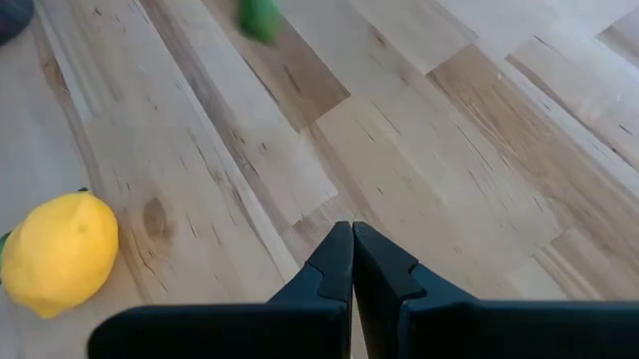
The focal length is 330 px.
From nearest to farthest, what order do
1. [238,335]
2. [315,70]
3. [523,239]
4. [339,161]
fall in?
[238,335], [523,239], [339,161], [315,70]

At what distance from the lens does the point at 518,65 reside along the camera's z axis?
0.196 m

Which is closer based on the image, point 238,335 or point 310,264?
point 238,335

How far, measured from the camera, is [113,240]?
0.201 meters

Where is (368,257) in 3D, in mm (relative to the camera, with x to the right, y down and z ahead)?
(12, 19, 80)

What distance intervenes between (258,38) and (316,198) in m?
0.134

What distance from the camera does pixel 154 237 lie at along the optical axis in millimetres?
212

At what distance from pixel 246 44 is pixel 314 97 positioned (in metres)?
0.074

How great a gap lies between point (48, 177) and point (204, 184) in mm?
131

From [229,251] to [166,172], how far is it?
0.075 metres

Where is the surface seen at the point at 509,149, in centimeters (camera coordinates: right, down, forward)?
(10.8, -1.7, 18.3)

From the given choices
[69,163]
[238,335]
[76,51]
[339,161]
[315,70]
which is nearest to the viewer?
[238,335]

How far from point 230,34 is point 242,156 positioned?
0.104m

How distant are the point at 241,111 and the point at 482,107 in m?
0.156

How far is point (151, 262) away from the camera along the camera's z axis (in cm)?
20.7

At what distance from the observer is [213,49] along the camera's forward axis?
251 millimetres

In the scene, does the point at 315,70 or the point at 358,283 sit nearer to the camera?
the point at 358,283

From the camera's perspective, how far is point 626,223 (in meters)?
0.160

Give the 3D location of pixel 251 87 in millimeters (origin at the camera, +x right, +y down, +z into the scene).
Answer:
(-48, -65, 233)

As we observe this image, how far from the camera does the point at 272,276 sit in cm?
18.9

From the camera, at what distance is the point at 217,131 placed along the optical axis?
8.95 inches

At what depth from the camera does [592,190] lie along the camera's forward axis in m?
0.167

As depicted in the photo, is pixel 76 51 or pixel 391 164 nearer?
pixel 391 164
